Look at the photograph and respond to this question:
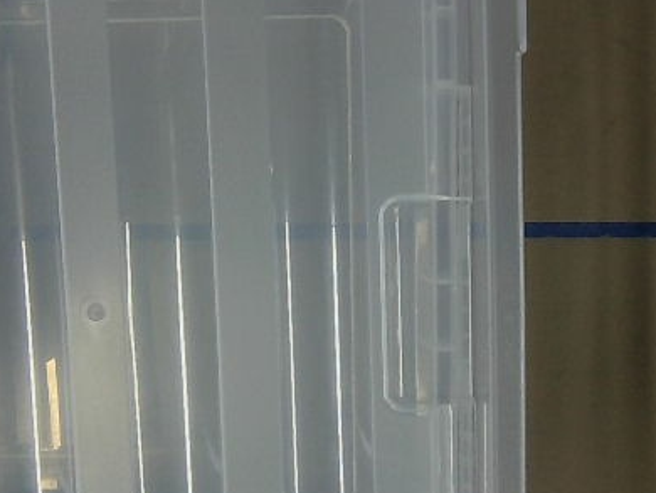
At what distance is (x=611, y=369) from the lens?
1.587 feet

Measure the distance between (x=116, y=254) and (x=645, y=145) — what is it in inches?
12.52

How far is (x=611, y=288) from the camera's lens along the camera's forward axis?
479 millimetres

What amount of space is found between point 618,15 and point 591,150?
82 mm

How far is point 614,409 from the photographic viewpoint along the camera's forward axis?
48.6 centimetres

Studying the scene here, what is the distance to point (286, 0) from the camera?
34.9 centimetres

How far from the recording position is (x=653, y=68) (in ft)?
1.53

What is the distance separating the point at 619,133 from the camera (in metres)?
0.47

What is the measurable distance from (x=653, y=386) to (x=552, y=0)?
24.7 cm

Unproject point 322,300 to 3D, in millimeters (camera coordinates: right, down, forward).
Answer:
(-3, 25, 357)

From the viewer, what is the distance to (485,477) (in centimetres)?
30.8

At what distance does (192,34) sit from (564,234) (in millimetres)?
258

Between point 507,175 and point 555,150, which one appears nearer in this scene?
point 507,175

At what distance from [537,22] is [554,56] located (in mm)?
23

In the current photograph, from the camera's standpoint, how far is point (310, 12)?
0.35 metres

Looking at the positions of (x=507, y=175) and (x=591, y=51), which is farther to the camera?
(x=591, y=51)

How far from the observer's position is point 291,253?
1.175ft

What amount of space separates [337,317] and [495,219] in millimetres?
92

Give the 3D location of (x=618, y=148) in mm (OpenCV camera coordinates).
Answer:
(178, -60, 471)

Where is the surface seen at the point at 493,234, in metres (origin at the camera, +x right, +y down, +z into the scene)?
(0.065, -0.005, 0.303)
